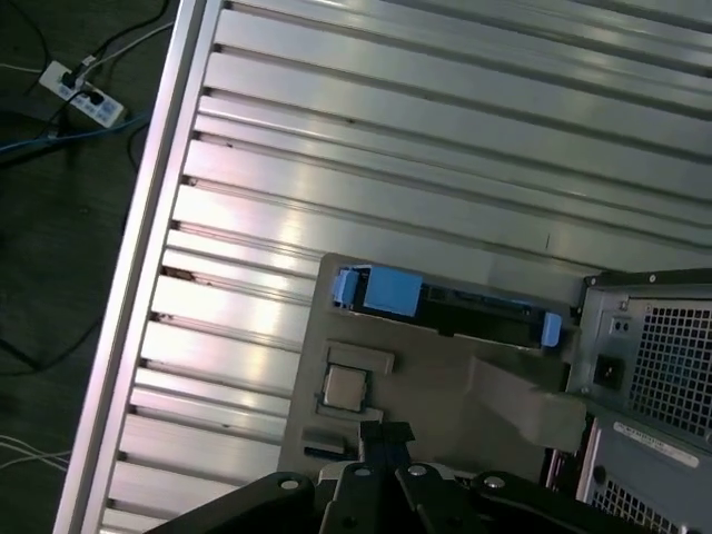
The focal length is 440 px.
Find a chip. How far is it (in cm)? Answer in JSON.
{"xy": [343, 387], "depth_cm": 35.8}
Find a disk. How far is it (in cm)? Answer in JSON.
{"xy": [389, 292], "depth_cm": 21.9}
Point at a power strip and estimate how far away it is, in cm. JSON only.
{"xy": [78, 91], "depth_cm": 117.6}
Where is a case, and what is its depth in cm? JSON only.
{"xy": [656, 356], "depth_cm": 29.6}
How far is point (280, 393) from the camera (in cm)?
37.4
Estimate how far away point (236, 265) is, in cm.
37.8
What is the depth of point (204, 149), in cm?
38.1
